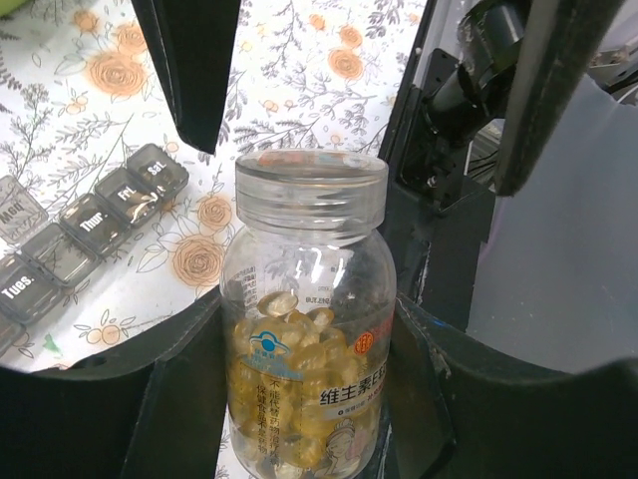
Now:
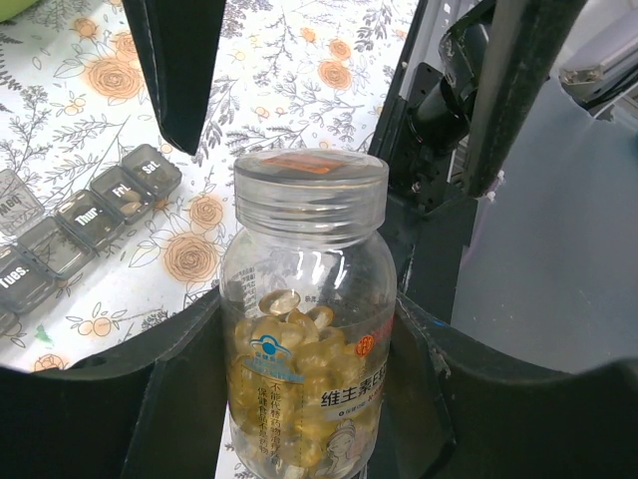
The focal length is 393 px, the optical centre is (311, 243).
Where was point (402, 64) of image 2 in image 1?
[416, 50]
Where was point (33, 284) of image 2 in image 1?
[39, 293]
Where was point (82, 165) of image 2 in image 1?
[86, 166]
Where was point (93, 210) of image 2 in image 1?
[98, 214]
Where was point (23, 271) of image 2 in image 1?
[28, 281]
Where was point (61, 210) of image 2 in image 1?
[65, 215]
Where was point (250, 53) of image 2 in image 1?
[257, 43]
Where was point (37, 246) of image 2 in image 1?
[42, 253]
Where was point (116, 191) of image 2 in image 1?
[121, 194]
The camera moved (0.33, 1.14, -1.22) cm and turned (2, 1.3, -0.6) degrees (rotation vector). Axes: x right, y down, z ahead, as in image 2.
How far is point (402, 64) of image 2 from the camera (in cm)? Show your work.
Match in image 1: (416, 50)
Lens distortion: small
Corrected for the turn = (416, 50) rotated by (-2, -1.3, 0.6) degrees = (407, 69)
Parallax in x = 407 - 402 = 5 px, too small to triangulate
Depth by eye ≈ 47.6 cm
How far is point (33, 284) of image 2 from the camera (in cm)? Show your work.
Match in image 1: (39, 293)
Lens distortion: small
Corrected for the turn = (39, 293) rotated by (-2, -1.3, 0.6) degrees = (24, 305)
Parallax in y = 305 - 284 = 21 px
Pixels from centre = 305 - 243 = 62 px
Depth = (focal length · move down - pixels from centre · move ahead) / parallax = (393 · 1.14 - 62 · (-1.22)) / 21 = (448.02 - (-75.64)) / 21 = 523.66 / 21 = 24.9 cm
